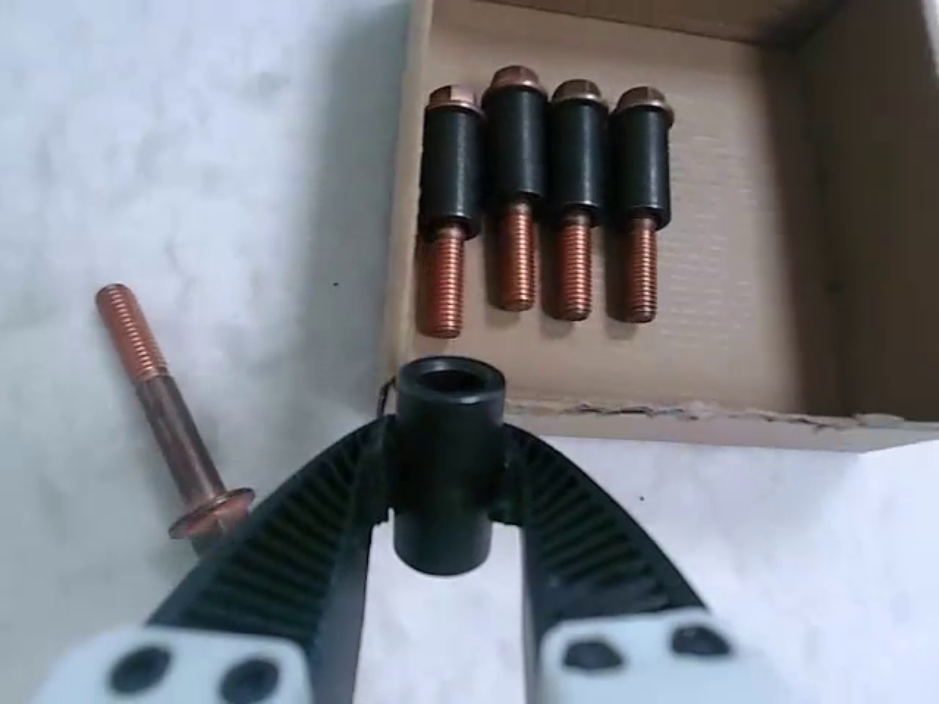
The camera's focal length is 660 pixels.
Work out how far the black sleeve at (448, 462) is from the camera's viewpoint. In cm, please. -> 12.0 centimeters
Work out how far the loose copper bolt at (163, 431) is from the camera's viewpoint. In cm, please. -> 17.0 centimeters
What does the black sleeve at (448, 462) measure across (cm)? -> 2.3 centimeters
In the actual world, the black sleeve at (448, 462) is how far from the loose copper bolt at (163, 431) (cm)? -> 9.1 centimeters
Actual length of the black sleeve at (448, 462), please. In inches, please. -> 1.7 inches
